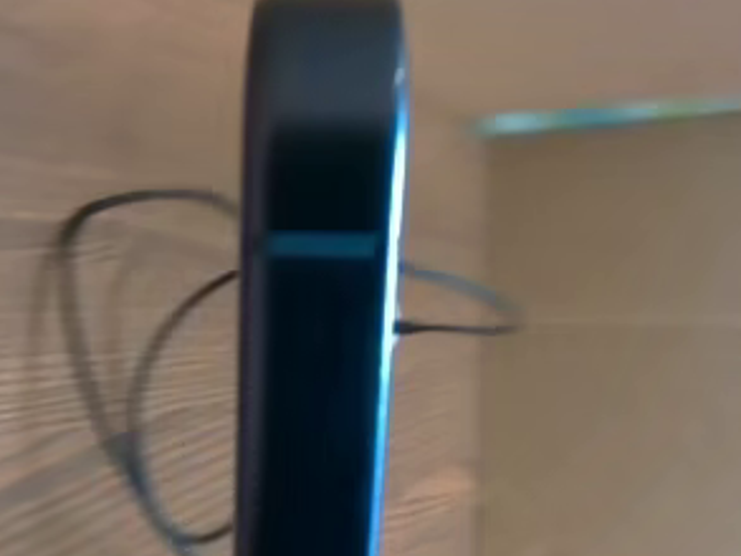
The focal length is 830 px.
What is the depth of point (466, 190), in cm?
89.1
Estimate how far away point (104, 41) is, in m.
0.397
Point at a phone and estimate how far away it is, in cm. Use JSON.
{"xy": [330, 107], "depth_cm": 5.1}
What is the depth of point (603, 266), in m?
0.907
